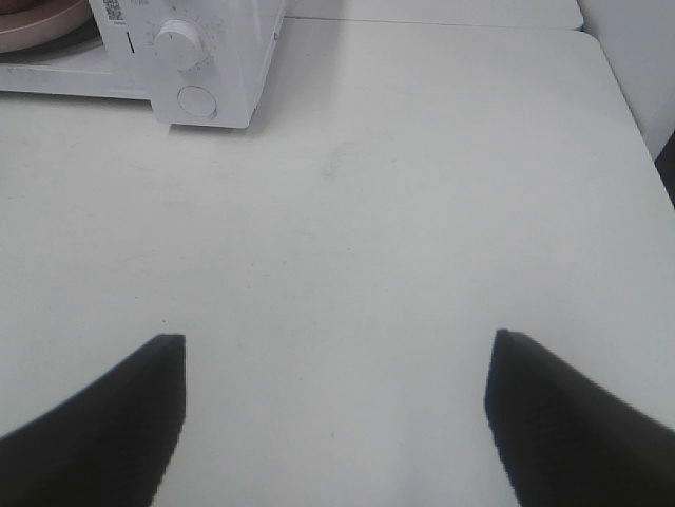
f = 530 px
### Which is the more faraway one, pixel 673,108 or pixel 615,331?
pixel 673,108

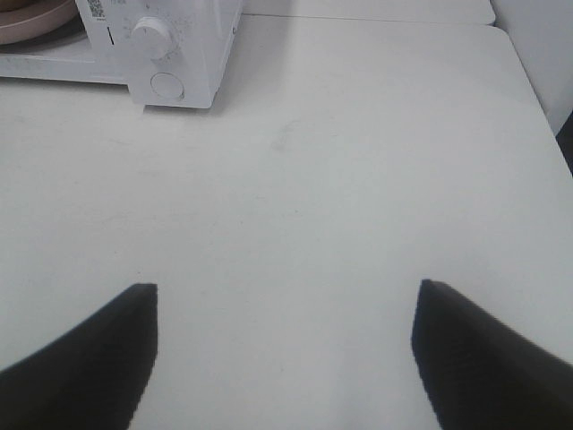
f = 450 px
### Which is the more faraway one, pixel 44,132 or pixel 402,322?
pixel 44,132

